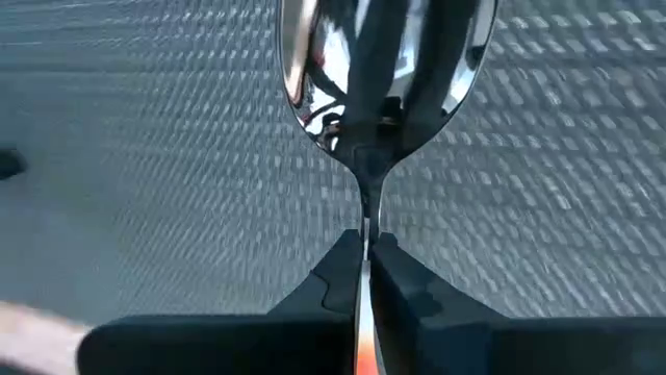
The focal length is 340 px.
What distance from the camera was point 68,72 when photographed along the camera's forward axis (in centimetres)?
16.5

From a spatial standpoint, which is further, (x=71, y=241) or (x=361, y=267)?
(x=71, y=241)

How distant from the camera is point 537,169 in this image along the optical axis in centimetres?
11.9

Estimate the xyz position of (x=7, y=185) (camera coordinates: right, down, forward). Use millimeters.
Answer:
(-223, -2, 228)

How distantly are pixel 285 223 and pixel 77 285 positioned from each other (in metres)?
0.210

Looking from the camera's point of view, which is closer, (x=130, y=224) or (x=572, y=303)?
(x=572, y=303)

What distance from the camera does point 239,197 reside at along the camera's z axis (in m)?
0.165

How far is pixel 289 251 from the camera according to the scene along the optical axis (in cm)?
17.1

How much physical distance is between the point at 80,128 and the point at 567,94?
22.3 centimetres

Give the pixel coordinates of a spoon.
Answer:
(385, 63)

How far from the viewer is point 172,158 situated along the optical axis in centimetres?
16.8

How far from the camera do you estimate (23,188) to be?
223mm

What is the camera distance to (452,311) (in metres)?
0.058

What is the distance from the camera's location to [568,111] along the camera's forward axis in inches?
4.26

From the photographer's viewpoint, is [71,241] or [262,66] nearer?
[262,66]

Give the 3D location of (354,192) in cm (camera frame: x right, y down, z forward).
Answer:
(0.9, 0.2, 14.5)

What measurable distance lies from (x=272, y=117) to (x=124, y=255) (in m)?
0.157

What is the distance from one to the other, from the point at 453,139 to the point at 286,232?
0.291ft
